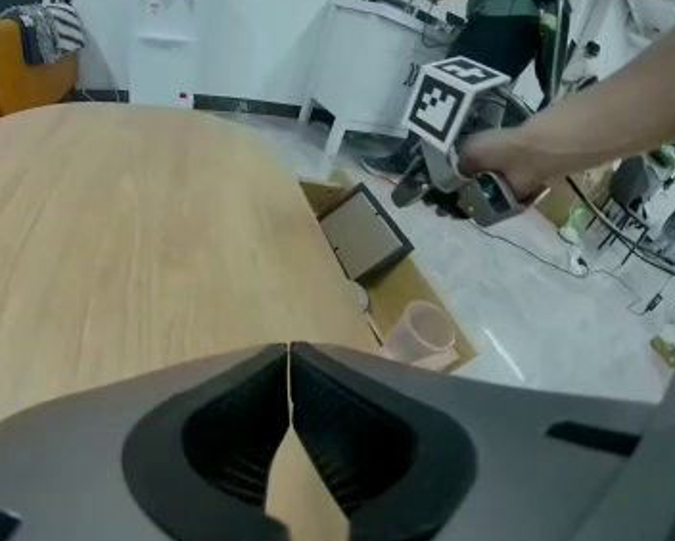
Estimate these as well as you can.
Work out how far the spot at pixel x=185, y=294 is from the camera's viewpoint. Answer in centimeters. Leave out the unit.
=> 21
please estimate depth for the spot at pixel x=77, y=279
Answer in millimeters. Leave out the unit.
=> 172
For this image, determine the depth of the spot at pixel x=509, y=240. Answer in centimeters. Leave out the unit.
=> 155
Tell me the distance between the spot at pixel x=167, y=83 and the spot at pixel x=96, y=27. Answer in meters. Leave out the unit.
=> 0.54
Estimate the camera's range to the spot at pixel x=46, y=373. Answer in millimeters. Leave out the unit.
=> 129
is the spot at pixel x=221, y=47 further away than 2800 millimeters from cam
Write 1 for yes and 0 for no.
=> 0
